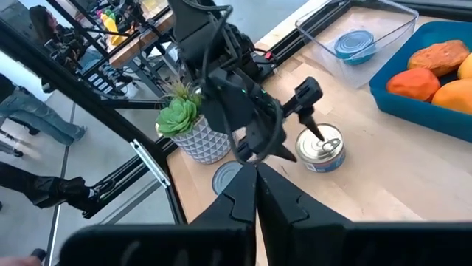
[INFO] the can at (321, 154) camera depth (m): 0.422
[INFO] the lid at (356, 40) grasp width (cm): 8.9
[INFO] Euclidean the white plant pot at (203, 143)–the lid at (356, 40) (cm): 43.1
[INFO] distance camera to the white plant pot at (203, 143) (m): 0.538
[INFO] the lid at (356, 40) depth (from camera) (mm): 561
